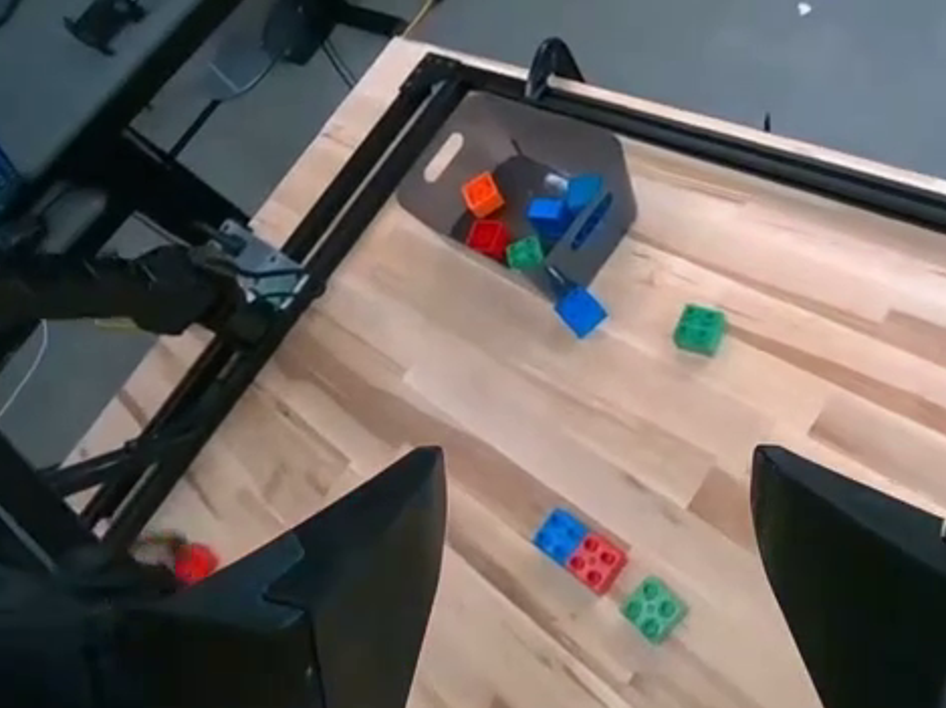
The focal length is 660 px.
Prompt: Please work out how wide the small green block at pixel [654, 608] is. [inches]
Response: about 1.3 inches

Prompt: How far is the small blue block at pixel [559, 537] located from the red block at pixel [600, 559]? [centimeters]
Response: about 3.4 centimeters

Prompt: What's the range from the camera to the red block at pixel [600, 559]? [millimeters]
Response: about 475 millimeters

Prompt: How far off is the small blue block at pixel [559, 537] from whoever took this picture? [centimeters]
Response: about 48.9 centimeters

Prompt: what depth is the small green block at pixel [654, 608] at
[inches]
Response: about 17.4 inches

